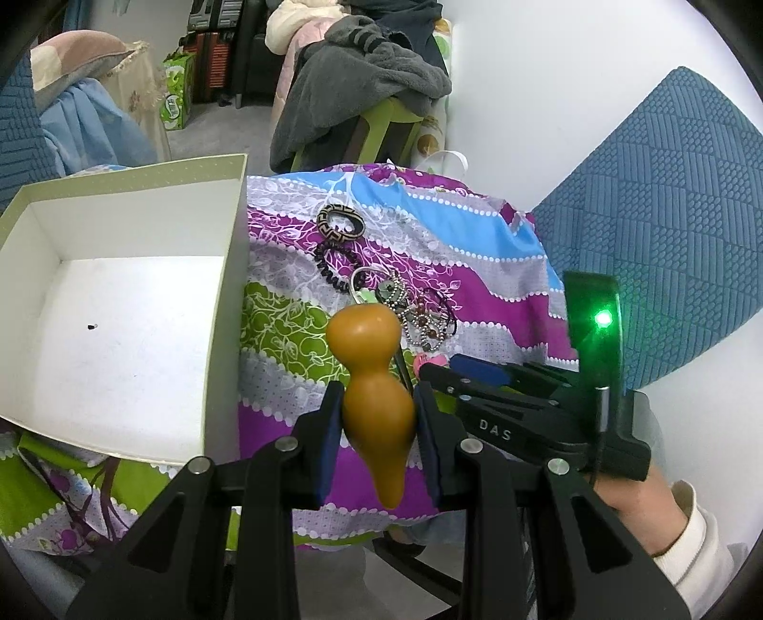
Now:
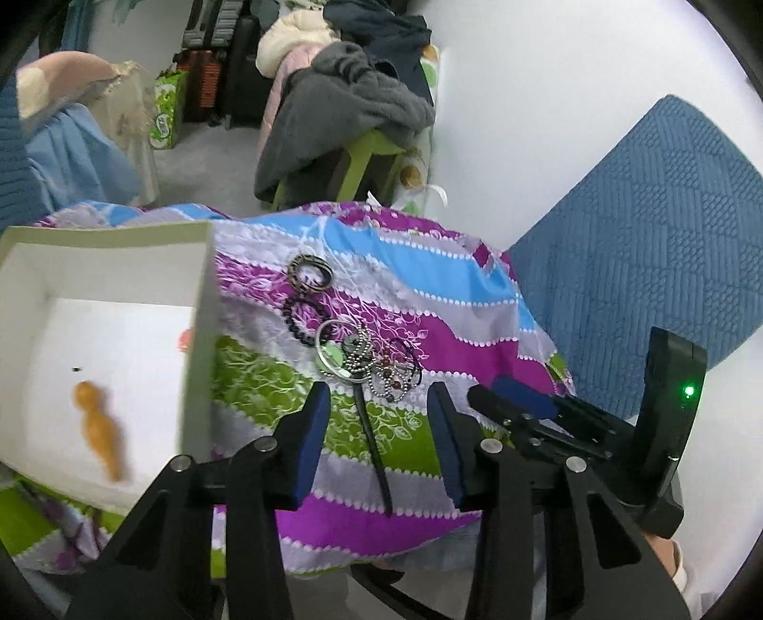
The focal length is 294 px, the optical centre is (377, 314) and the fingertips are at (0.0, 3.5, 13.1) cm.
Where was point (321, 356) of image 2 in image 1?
[356, 300]
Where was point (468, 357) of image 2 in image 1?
[500, 310]
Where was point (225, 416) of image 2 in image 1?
[254, 364]
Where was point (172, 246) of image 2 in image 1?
[203, 183]
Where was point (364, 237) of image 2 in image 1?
[392, 192]
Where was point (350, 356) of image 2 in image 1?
[385, 302]
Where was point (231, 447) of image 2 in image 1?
[259, 400]
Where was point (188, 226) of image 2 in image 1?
[222, 160]
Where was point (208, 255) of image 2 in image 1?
[240, 193]
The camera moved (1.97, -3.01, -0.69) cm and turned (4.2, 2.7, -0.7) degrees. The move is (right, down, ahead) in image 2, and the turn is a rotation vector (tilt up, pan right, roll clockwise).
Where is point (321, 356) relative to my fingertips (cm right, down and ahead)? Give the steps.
Match in image 1: (356, 300)
Lens distortion: small
With the camera's turn undone = (356, 300) rotated by (-4.2, -2.7, 0.7) degrees = (342, 321)
Shift in y = 321 − 356 = -35 px
Pixels from centre = 321 − 314 = 7 px
Depth = (focal length × move down − pixels from centre × move ahead) ÷ shift = (294 × (-3.01) − 7 × (-0.69)) ÷ (-35) = (-884.94 − (-4.83)) ÷ (-35) = -880.11 ÷ (-35) = 25.1 cm
Right of the camera ≈ -4.9 cm
Down from the camera ≈ 3.7 cm
From the fingertips = (right, down, depth) − fingertips = (-4.9, 3.7, 25.1) − (0.0, 3.5, 13.1) = (-4.9, 0.2, 12.0) cm
Between the fingers? no
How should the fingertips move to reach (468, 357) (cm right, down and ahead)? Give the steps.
Match in image 1: (500, 310)
Lens distortion: too large to triangulate
Depth ≈ 33.0 cm
Right of the camera ≈ 10.6 cm
Down from the camera ≈ 5.1 cm
From the fingertips = (right, down, depth) − fingertips = (10.6, 5.1, 33.0) − (0.0, 3.5, 13.1) = (10.6, 1.6, 19.9) cm
Between the fingers? no
